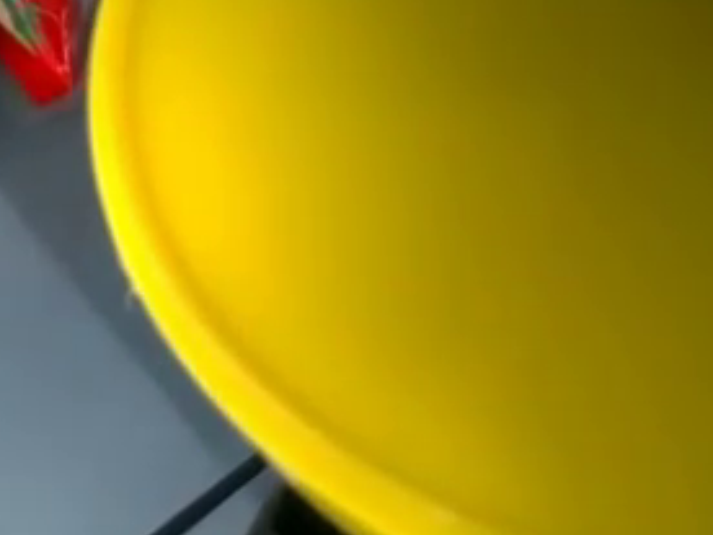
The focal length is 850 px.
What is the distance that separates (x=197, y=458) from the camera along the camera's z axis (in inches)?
10.08

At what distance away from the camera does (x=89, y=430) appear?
0.871 feet

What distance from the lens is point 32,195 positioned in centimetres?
31.5

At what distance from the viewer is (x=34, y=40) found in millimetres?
317
